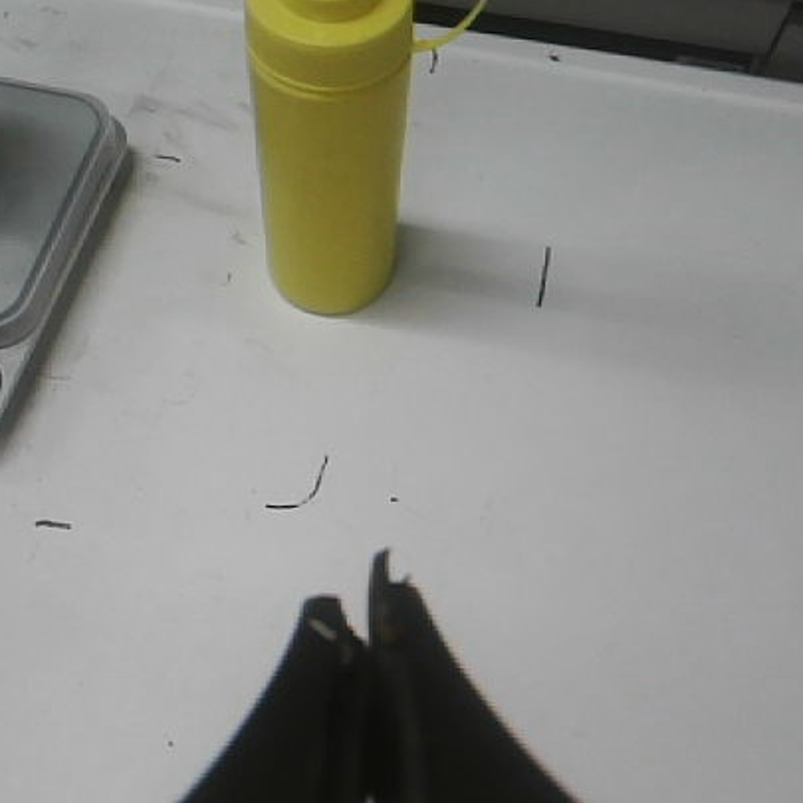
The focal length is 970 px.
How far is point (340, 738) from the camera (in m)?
0.082
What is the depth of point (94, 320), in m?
0.469
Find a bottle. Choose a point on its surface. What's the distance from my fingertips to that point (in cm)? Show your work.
Where the fingertips would meet: pixel (371, 669), depth ≈ 11.7 cm
Bottle: pixel (328, 8), depth ≈ 33.2 cm
Ahead = object depth − fingertip depth = 33.2 − 11.7 = 21.5 cm
Right of the fingertips ≈ -0.9 cm
Down from the fingertips ≈ -16.4 cm
Total distance = √(ahead² + right² + down²) = √(21.5² + (-0.9)² + (-16.4)²) = 27.1 cm
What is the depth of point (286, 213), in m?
0.413
